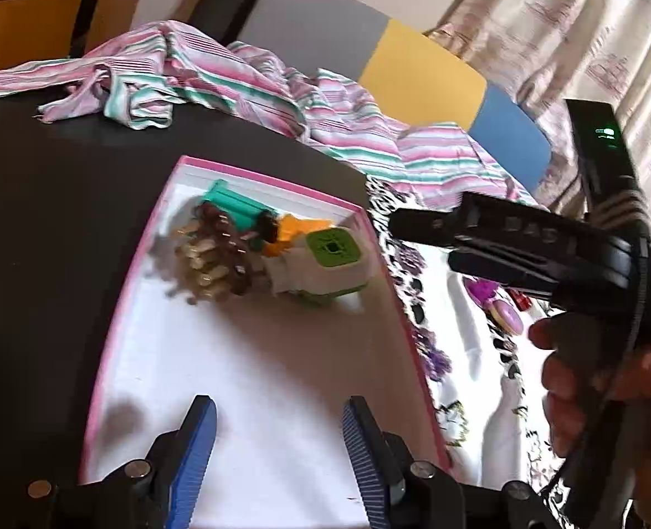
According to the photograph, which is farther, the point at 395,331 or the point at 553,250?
the point at 395,331

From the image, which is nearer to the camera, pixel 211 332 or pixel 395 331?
pixel 211 332

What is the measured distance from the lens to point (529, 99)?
100.4 centimetres

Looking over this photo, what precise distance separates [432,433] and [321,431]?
7.0 centimetres

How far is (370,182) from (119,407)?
1.508 ft

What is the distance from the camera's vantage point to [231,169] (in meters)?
0.301

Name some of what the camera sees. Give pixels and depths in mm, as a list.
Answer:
- pink-rimmed tray (122, 314): 148 mm

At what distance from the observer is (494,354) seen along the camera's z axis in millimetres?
339

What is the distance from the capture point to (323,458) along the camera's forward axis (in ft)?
0.551

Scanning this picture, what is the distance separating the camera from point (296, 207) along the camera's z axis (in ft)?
1.101

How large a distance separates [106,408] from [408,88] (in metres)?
1.052

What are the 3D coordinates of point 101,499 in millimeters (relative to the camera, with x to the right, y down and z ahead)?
(-48, 50, 49)

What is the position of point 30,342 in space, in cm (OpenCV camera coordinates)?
(-16.1, 3.7, 13.1)

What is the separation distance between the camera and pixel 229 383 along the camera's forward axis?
17.6 centimetres

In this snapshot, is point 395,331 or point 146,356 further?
point 395,331

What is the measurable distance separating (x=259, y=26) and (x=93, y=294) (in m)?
0.969

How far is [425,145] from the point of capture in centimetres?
80.5

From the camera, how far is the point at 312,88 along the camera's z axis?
28.78 inches
